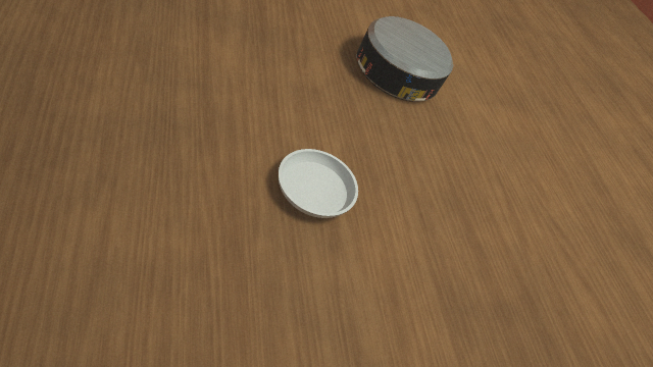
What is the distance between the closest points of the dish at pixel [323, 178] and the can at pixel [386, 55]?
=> 11.2cm.
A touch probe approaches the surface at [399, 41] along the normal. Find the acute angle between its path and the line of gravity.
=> 0°.
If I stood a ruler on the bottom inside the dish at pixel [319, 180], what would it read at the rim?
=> 0.7cm.
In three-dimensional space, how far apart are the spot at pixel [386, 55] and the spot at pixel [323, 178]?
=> 13.7cm.
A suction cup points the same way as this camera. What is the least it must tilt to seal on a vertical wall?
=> 46°.
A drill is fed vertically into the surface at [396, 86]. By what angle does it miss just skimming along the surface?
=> 0°.
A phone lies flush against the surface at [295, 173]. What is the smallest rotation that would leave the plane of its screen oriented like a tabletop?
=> 0°.
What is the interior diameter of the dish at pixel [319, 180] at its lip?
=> 5.2cm.
